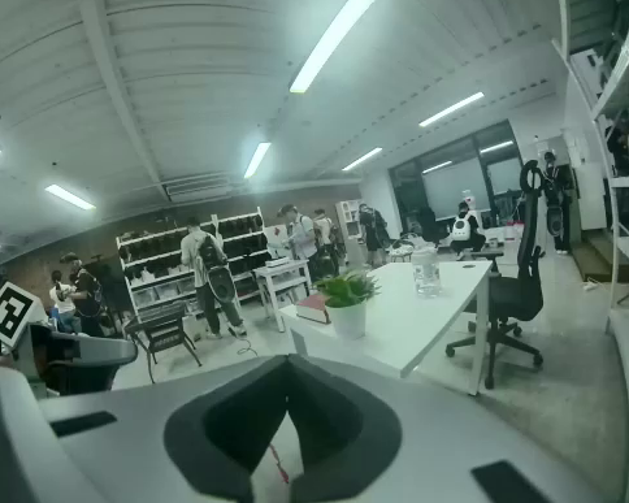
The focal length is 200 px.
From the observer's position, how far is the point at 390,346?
1.327 feet

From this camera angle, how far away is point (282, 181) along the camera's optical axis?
490.0 cm

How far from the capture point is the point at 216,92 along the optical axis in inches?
65.33

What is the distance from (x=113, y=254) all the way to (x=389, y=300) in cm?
480.3

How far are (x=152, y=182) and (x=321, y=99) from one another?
3272 millimetres

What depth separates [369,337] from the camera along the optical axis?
464mm

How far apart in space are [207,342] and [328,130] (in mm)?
3992

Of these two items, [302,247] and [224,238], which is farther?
[224,238]

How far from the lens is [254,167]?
10.345 ft

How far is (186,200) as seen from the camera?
378.1cm

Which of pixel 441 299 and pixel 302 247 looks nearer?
pixel 441 299

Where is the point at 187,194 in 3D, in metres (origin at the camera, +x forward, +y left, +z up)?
(3.420, 2.540, 1.204)

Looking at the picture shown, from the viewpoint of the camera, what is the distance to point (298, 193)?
5.07 m

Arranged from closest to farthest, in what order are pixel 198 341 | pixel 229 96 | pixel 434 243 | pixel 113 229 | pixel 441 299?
pixel 441 299, pixel 229 96, pixel 198 341, pixel 113 229, pixel 434 243

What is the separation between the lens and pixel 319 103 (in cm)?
244.4

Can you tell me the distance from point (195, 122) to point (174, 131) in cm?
31.7

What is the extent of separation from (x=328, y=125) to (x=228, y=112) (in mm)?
1744

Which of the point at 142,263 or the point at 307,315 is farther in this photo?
the point at 142,263

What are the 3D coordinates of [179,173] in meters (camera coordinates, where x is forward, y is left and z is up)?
(3.038, 2.473, 1.510)

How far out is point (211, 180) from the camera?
11.538 ft

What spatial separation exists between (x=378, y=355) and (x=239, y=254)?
381.6 centimetres

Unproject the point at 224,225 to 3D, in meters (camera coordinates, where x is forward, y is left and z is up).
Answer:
(3.676, 1.809, 0.542)

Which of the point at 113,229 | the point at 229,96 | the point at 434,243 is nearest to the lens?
the point at 229,96
